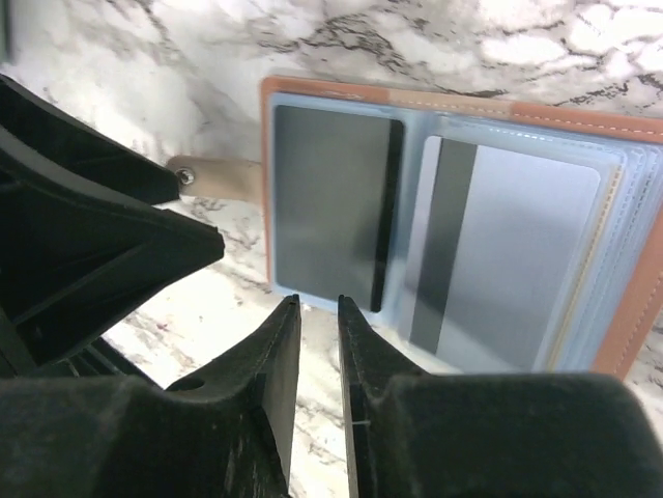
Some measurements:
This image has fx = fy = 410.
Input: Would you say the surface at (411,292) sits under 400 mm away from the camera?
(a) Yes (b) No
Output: (a) Yes
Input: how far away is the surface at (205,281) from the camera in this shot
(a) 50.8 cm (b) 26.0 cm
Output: (b) 26.0 cm
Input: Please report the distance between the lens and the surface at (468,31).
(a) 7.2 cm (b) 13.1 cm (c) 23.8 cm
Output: (b) 13.1 cm
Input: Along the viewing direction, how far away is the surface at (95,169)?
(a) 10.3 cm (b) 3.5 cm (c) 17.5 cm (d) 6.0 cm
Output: (c) 17.5 cm
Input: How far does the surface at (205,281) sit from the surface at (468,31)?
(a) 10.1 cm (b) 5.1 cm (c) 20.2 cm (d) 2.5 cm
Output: (c) 20.2 cm
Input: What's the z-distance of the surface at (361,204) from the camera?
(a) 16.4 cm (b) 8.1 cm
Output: (a) 16.4 cm
